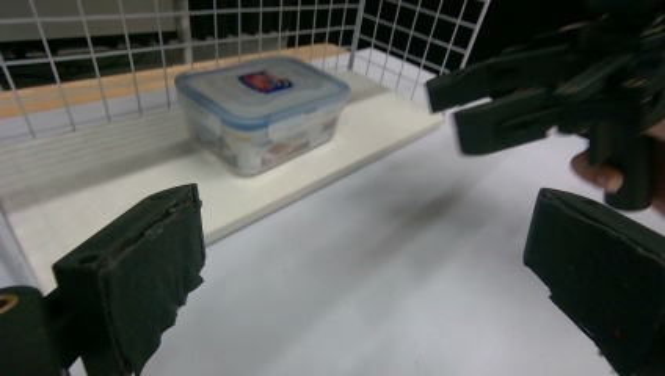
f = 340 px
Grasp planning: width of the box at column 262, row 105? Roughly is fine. The box at column 262, row 105: about 13 cm.
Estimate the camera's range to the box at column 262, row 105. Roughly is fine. Looks like 24 cm.
